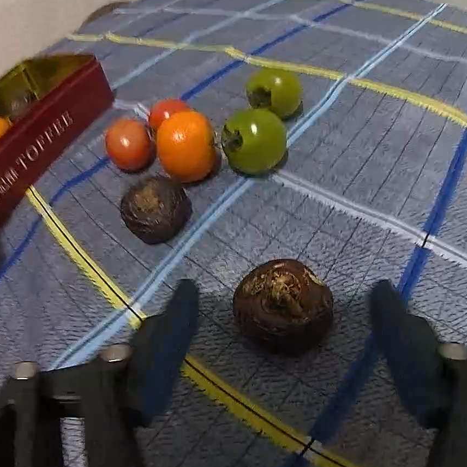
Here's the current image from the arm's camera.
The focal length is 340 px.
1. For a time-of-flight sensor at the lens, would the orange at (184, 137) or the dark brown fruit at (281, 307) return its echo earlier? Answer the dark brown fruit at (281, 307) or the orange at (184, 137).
The dark brown fruit.
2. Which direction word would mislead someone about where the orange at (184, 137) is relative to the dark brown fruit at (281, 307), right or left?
Right.
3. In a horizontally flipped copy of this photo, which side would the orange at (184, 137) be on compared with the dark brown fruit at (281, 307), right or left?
Right.
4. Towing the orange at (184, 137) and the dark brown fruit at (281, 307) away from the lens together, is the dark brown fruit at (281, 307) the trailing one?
Yes.
